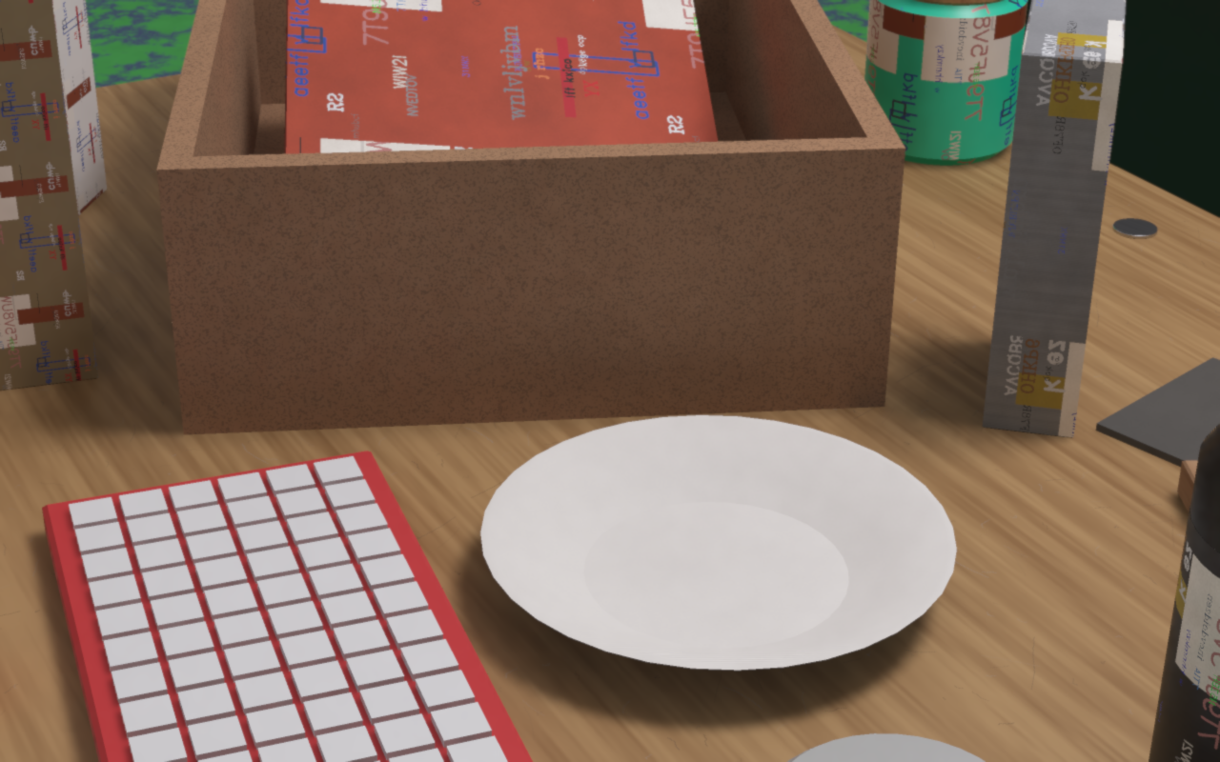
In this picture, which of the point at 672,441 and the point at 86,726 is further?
the point at 672,441

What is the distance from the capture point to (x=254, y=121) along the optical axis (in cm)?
116.2

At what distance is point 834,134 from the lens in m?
0.923

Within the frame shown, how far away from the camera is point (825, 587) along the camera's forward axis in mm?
770

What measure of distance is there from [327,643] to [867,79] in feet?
1.853

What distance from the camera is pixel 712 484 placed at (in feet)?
2.715

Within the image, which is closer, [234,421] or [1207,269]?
[234,421]

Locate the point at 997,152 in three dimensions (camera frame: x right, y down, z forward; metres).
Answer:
(0.215, -0.126, 1.152)

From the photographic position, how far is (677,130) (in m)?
1.079

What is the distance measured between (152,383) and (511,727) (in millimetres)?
312

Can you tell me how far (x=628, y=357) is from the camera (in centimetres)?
87.8

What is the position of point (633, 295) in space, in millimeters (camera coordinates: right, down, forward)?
(10, -35, 864)

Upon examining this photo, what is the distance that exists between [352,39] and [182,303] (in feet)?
0.918

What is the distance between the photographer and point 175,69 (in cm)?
402.5

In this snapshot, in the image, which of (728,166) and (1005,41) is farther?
(1005,41)

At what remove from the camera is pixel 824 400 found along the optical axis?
89.7cm

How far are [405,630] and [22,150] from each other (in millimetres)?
287
